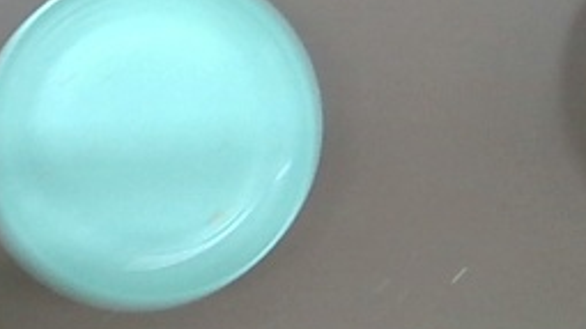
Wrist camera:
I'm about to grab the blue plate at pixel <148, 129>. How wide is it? Approximately 8.1in
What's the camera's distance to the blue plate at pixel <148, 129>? Approximately 21.0in
